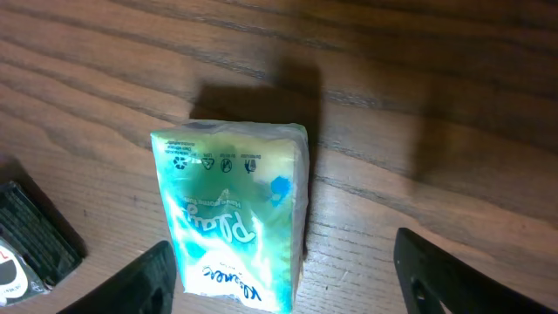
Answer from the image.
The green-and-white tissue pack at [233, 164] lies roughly 1.4 inches from the fingertips.
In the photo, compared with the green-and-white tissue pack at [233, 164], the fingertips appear lower.
